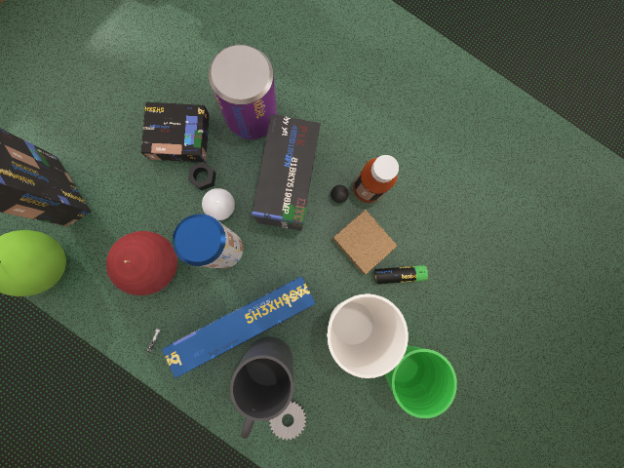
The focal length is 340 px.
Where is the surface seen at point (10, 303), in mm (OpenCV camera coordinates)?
(-1042, 241, 1177)

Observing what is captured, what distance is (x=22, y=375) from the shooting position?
1.152m

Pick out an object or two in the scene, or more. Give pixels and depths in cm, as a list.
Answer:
- cup (367,335): 46.6 cm
- box (238,327): 41.8 cm
- battery (401,274): 46.2 cm

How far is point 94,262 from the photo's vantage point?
45.9 centimetres

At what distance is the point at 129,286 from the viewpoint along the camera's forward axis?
39.6 cm

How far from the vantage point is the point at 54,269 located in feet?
1.355

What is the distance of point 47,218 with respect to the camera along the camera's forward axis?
418 millimetres

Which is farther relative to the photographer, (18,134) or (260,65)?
(18,134)

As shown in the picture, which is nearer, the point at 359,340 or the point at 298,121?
the point at 298,121

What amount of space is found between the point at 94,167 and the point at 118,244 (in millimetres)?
149

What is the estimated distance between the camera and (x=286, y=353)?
0.409m

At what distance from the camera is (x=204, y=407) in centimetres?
44.6

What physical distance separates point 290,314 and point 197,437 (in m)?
1.015

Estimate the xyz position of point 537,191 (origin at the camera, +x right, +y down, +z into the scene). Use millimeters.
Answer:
(338, -64, 511)

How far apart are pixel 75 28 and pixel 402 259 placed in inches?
22.86

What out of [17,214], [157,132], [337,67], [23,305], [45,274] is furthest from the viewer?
[23,305]

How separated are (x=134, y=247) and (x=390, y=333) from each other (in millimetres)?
320

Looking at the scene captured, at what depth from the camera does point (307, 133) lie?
42.1 cm
